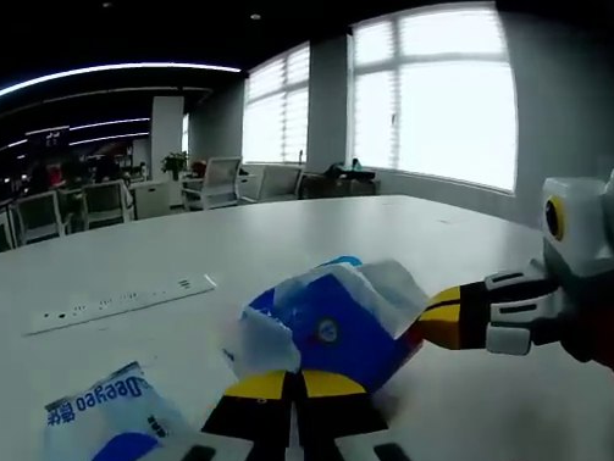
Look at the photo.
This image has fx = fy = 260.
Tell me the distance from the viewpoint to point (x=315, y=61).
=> The distance between the lens and point (x=315, y=61) is 266 centimeters.
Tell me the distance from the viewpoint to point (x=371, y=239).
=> The distance between the lens and point (x=371, y=239) is 62 centimeters.
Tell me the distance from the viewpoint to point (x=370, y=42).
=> The distance between the lens and point (x=370, y=42) is 215 centimeters.
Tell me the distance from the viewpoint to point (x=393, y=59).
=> The distance between the lens and point (x=393, y=59) is 201 centimeters.
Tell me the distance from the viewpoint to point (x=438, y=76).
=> The distance between the lens and point (x=438, y=76) is 172 centimeters.
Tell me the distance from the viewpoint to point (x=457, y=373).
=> The distance between the lens and point (x=457, y=373) is 19 centimeters.
